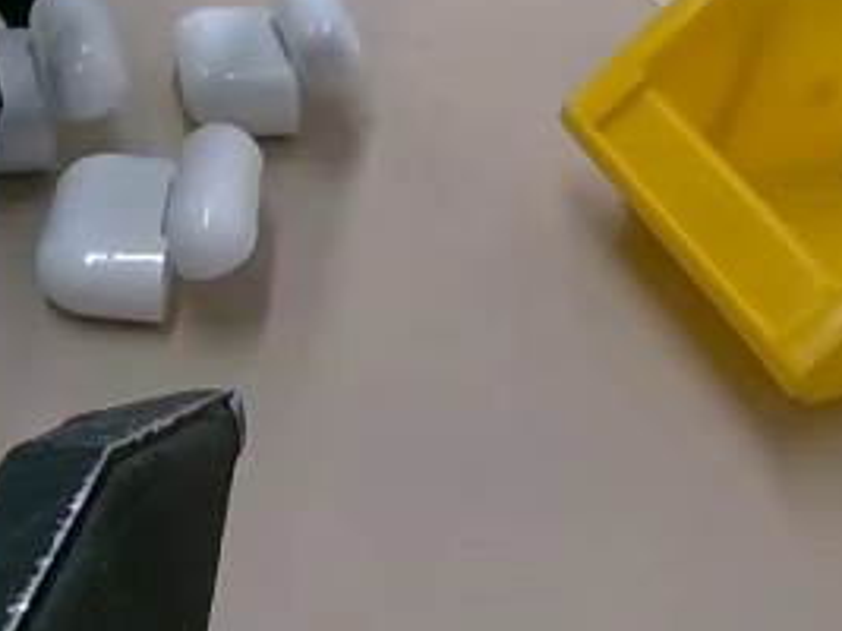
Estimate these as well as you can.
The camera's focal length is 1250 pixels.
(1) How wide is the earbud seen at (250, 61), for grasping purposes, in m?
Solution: About 0.051 m.
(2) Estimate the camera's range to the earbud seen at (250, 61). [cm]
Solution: About 34.5 cm.
